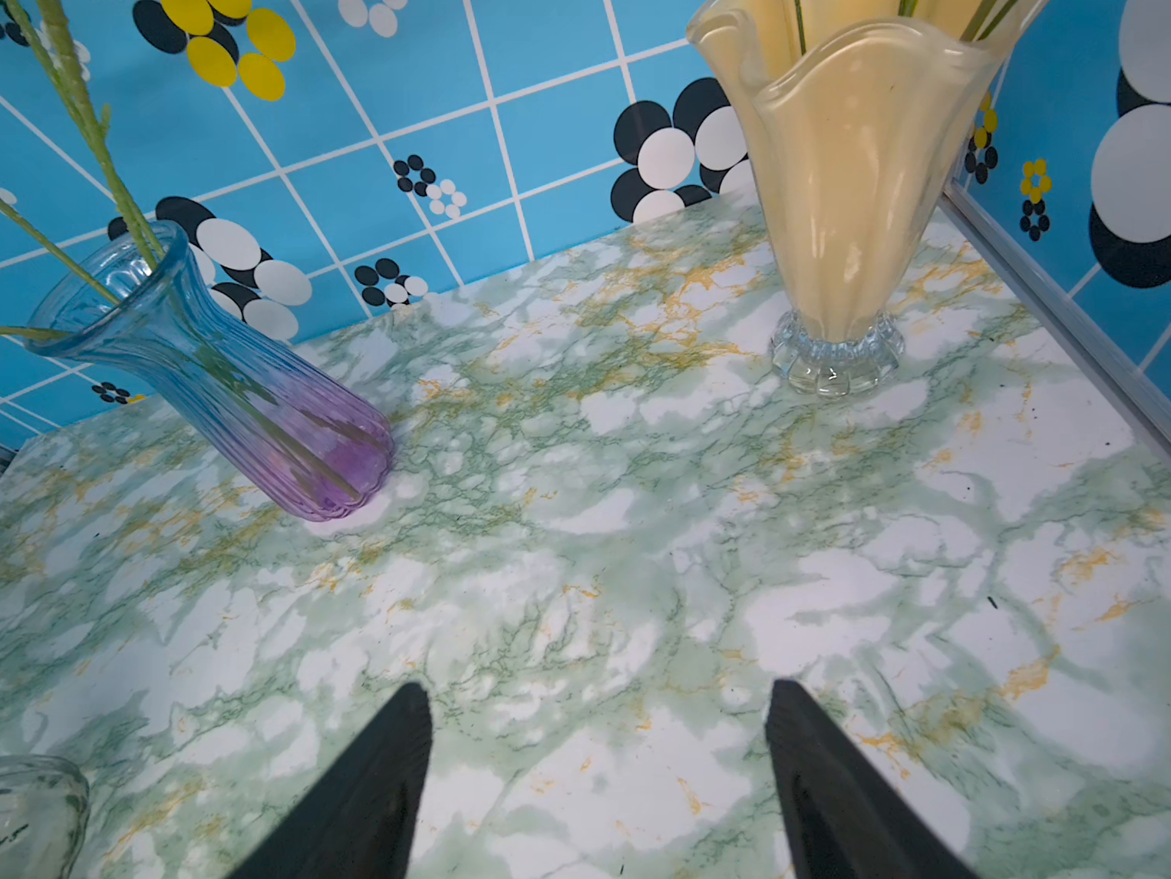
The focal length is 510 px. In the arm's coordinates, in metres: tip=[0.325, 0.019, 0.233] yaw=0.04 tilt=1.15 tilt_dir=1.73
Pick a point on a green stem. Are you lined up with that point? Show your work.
Green stem: pixel (150, 243)
Where the gripper would land if lowered straight down: (705, 805)
Error right in the picture ≈ -0.258 m
Error up in the picture ≈ 0.232 m
Picture right, in the arm's axes = (cos(yaw), sin(yaw)) = (cos(0.04), sin(0.04)) = (0.999, 0.040)
Picture up, in the arm's axes = (-sin(yaw), cos(yaw)) = (-0.040, 0.999)
Move = error right * picture right + error up * picture up = -0.258 * (0.999, 0.040) + 0.232 * (-0.040, 0.999) = (-0.267, 0.221) m
Goal = tip + move = (0.325, 0.019) + (-0.267, 0.221) = (0.058, 0.240) m
Length of the move = sqrt((-0.267)^2 + 0.221^2) = 0.347 m
Lined up (within 0.02 m)? 0.347 >= 0.02, so no
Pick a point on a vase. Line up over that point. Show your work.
Vase: pixel (308, 441)
Where the gripper would land if lowered straight down: (705, 805)
Error right in the picture ≈ -0.256 m
Error up in the picture ≈ 0.205 m
Picture right, in the arm's axes = (cos(yaw), sin(yaw)) = (cos(0.04), sin(0.04)) = (0.999, 0.040)
Picture up, in the arm's axes = (-sin(yaw), cos(yaw)) = (-0.040, 0.999)
Move = error right * picture right + error up * picture up = -0.256 * (0.999, 0.040) + 0.205 * (-0.040, 0.999) = (-0.264, 0.195) m
Goal = tip + move = (0.325, 0.019) + (-0.264, 0.195) = (0.061, 0.214) m
Length of the move = sqrt((-0.264)^2 + 0.195^2) = 0.328 m
Already lined up (within 0.02 m)? 0.328 >= 0.02, so no
